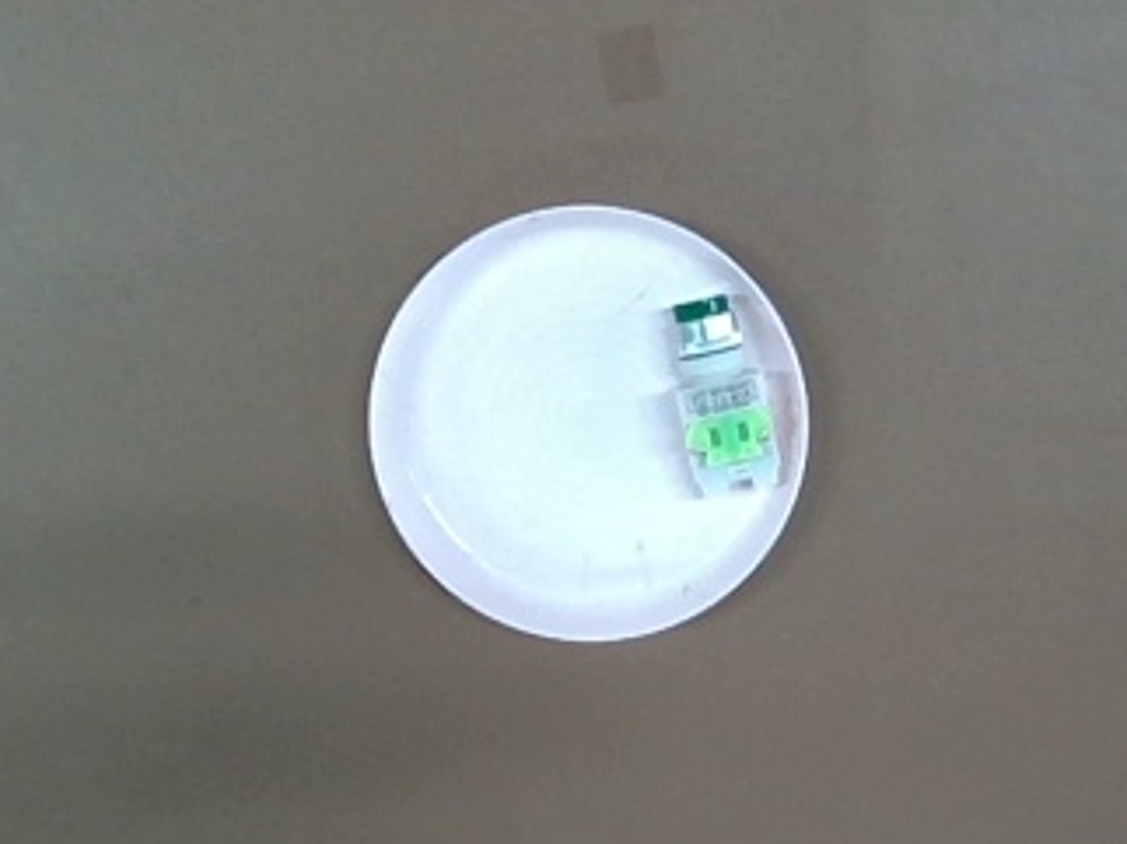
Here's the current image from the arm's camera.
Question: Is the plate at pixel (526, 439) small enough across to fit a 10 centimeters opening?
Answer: No.

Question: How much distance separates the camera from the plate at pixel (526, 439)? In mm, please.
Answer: It's roughly 588 millimeters from the lens.

